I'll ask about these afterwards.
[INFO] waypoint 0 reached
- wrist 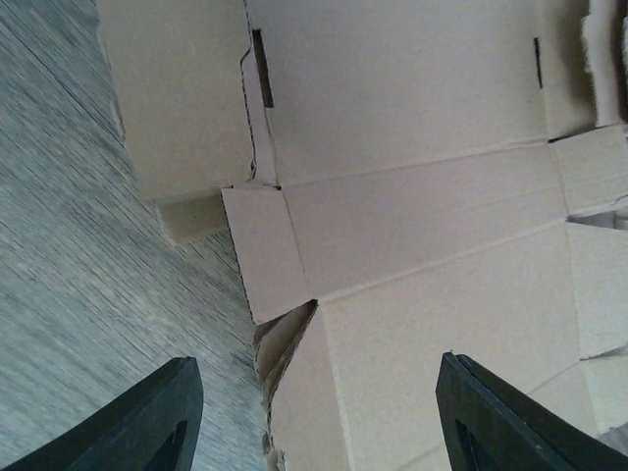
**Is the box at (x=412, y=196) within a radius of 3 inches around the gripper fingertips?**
No

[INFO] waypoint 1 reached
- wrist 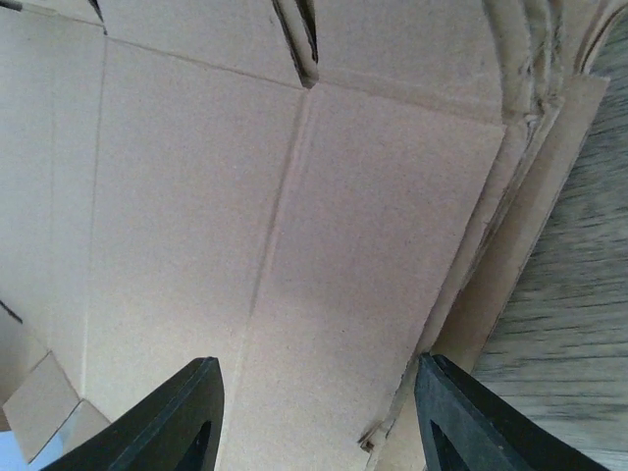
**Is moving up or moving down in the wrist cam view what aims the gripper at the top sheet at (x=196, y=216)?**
Up

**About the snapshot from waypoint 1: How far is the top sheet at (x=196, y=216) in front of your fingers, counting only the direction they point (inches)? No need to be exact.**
2 inches

